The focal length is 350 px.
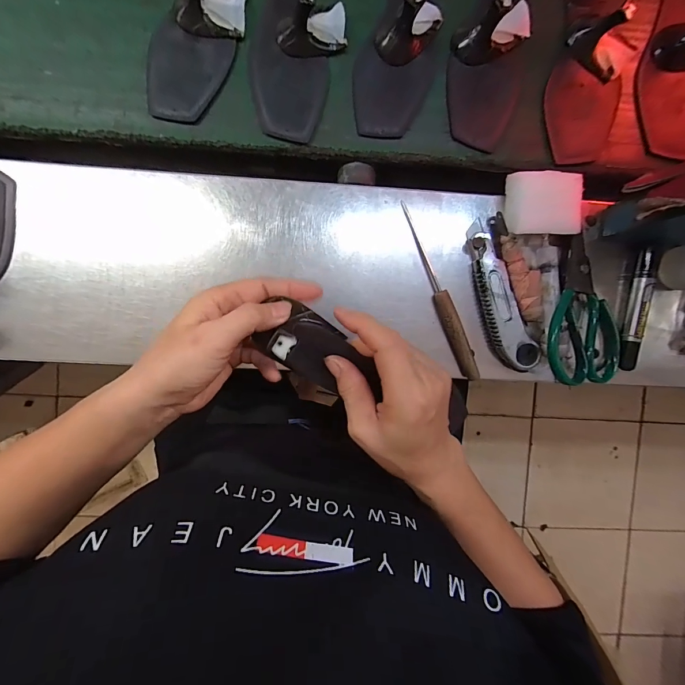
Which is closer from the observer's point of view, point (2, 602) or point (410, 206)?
point (2, 602)

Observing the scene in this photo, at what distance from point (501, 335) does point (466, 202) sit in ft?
0.486

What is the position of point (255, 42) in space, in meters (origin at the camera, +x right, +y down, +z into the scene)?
(-0.092, -0.315, 0.368)

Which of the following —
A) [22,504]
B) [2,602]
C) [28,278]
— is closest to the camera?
[2,602]

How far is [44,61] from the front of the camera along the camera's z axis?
35.8 cm

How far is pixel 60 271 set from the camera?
35.4 cm

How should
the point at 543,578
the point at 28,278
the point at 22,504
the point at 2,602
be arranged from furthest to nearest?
the point at 28,278, the point at 543,578, the point at 22,504, the point at 2,602

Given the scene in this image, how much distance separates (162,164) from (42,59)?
5.75 inches

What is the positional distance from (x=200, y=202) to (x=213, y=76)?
133 millimetres

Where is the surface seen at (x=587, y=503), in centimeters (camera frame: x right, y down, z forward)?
(95.2, 62.6, 136.4)

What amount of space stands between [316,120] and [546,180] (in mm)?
244

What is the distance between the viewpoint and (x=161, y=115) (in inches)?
14.39

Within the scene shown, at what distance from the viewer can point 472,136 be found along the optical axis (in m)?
0.385

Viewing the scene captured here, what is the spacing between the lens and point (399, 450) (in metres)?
0.243

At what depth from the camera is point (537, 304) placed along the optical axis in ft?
1.199

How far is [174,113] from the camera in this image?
36.5cm

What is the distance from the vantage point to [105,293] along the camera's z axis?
0.359 meters

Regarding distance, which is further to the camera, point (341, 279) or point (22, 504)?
point (341, 279)

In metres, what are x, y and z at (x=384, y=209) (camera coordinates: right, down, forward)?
(0.045, -0.140, 0.369)

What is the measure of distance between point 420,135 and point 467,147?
55mm

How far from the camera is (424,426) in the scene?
0.768 ft

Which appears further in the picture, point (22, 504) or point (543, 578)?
point (543, 578)

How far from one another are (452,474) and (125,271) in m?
0.365
